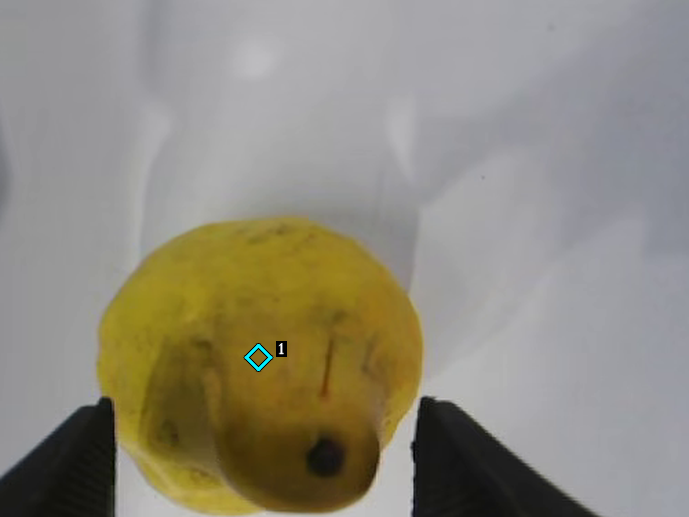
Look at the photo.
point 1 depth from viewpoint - 0.123 m
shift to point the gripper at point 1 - left by 0.000 m / up by 0.014 m
